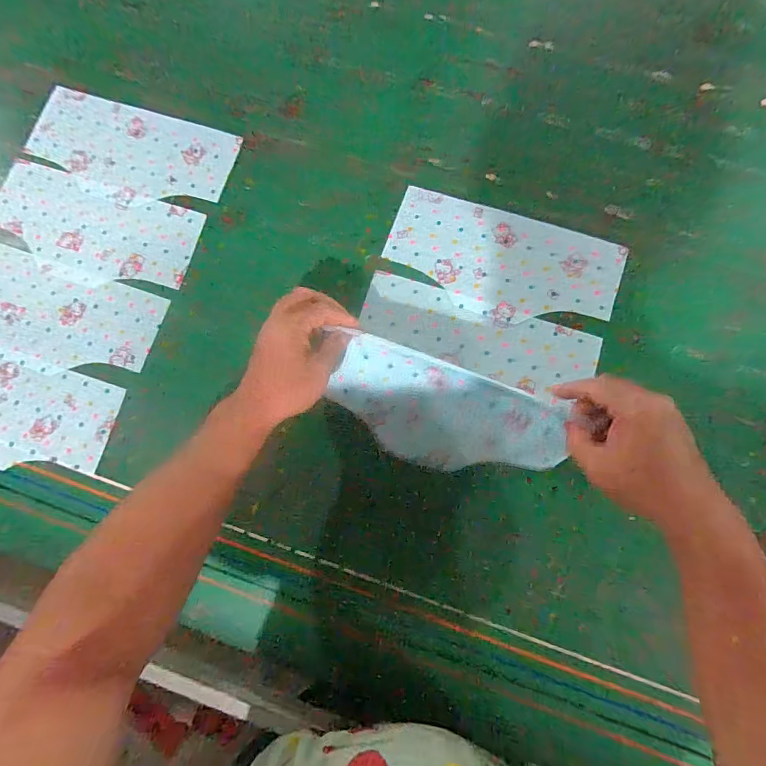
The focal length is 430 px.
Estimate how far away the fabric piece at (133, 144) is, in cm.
57.4
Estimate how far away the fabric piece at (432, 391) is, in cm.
47.0
